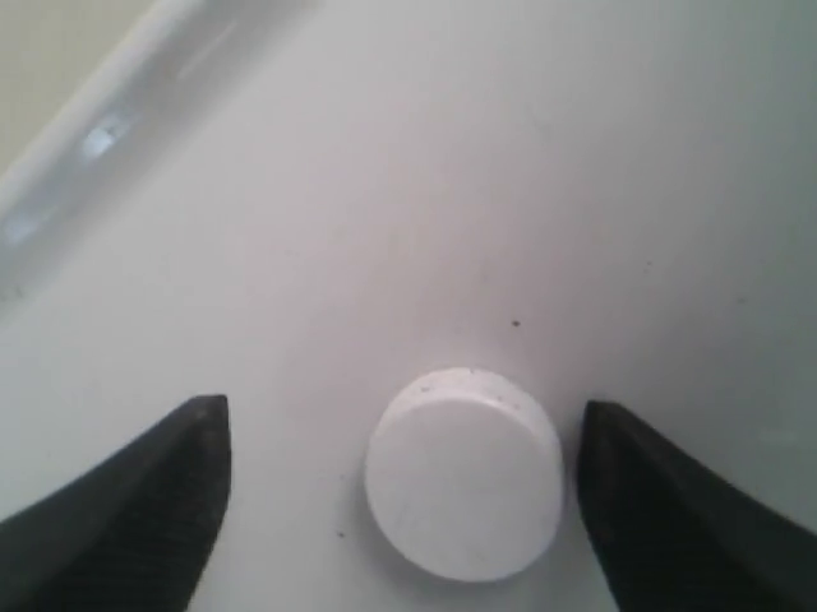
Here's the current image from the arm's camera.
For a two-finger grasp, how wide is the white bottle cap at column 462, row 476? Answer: Around 4.0 cm.
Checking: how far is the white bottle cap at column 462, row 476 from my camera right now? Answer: Around 12.7 cm.
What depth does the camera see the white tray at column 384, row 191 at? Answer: Around 13.2 cm.
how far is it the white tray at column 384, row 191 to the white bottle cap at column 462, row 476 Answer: Around 6.1 cm.
